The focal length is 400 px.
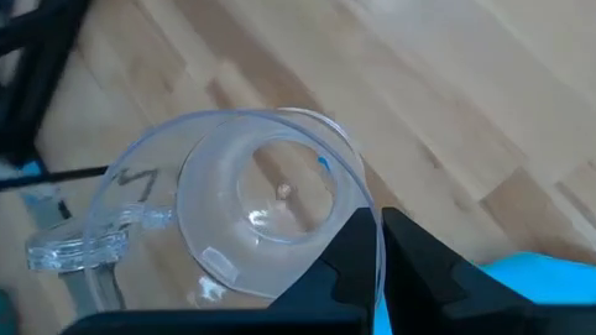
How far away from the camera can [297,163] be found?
0.335 m

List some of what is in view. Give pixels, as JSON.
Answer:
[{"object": "clear handle", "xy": [76, 242]}]

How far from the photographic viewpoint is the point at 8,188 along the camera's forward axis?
1.197ft

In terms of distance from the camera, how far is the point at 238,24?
0.381 metres

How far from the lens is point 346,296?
0.061 meters

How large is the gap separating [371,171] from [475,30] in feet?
0.415

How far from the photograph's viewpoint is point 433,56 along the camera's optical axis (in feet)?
0.895

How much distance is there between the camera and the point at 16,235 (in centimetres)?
36.2

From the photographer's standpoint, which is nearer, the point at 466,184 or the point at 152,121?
the point at 466,184

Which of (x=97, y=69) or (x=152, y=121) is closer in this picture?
(x=152, y=121)

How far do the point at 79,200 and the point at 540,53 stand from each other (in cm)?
58.9

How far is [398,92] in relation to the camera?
292mm

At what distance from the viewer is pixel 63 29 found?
54.6 cm

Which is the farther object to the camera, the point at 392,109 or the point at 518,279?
the point at 392,109

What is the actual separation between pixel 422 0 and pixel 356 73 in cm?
7.2

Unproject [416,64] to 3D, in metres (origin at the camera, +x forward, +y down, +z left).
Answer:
(0.282, -0.075, -0.086)

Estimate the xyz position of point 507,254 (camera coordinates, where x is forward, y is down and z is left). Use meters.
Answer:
(0.256, 0.058, -0.141)

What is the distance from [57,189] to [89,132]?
0.125 metres
